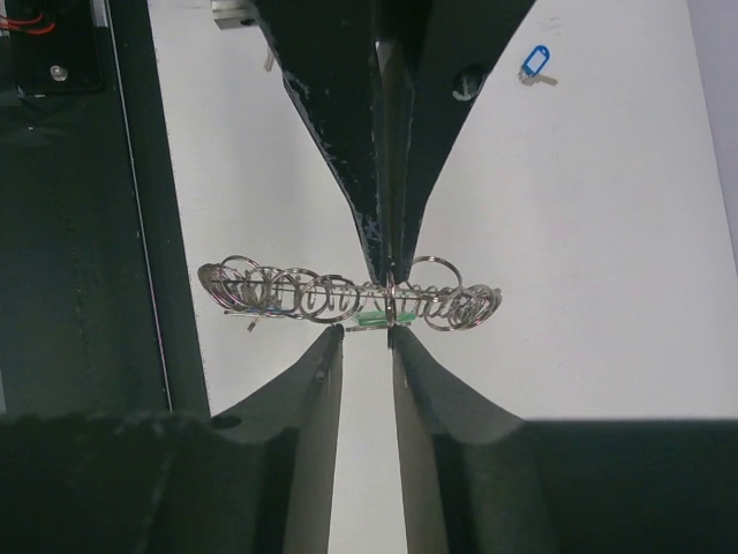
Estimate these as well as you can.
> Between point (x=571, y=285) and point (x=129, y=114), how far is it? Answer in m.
0.523 meters
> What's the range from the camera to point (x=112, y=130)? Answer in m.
0.428 meters
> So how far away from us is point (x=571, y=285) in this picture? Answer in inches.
21.6 inches
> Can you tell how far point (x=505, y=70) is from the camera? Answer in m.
0.544 meters
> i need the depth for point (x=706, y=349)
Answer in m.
0.598 meters
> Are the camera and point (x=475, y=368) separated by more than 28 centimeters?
Yes
